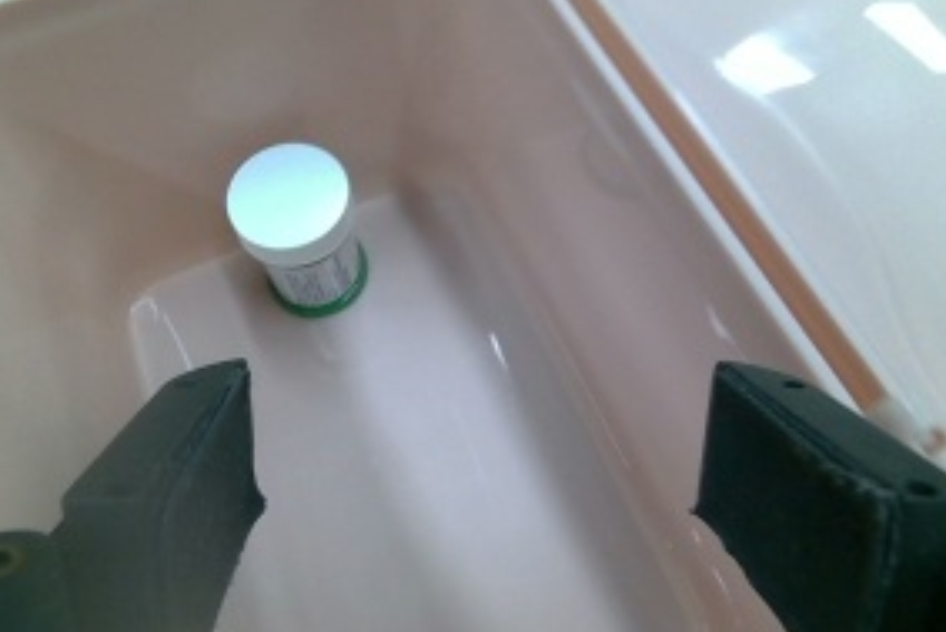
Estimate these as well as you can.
Planning a pinch grasp: is the pale round cap narrower than the 20 mm finger gap? Reply YES or NO.
=> NO
Compute the depth of the pale round cap in camera coordinates. In millimetres, please. No need to be exact. Leave out the unit.
=> 232
